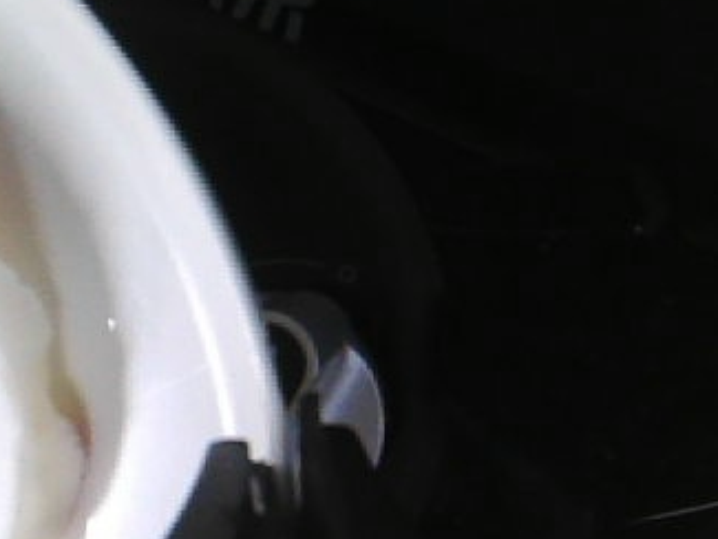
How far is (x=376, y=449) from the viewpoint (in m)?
0.18

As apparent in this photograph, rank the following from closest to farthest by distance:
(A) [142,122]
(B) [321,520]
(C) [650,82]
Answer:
(B) [321,520], (A) [142,122], (C) [650,82]

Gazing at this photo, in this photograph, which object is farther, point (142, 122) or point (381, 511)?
point (142, 122)

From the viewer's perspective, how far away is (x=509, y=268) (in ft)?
0.62

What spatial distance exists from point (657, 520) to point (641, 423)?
16 millimetres

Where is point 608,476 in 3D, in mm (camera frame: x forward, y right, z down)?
(189, 41, 34)

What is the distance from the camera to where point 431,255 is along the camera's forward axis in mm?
189

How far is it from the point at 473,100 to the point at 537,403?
0.173 ft

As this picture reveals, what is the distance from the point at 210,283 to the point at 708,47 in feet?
0.33

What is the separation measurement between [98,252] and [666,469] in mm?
106

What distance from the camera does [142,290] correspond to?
5.00 inches

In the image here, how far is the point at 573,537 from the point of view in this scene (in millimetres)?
191

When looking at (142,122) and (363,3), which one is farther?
(363,3)

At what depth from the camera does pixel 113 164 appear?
4.90 inches

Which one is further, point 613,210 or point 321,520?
point 613,210

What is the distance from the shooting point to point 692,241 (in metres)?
0.18

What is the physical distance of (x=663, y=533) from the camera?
0.618 ft

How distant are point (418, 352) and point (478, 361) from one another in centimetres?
1.0

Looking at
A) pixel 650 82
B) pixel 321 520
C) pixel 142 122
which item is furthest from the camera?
pixel 650 82

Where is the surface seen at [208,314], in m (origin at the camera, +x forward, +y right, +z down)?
(0.123, -0.017, 0.005)

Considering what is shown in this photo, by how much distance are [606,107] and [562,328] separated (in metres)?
0.04

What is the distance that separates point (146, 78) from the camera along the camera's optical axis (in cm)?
18.8

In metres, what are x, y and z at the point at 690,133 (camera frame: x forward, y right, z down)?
(0.183, 0.054, -0.022)
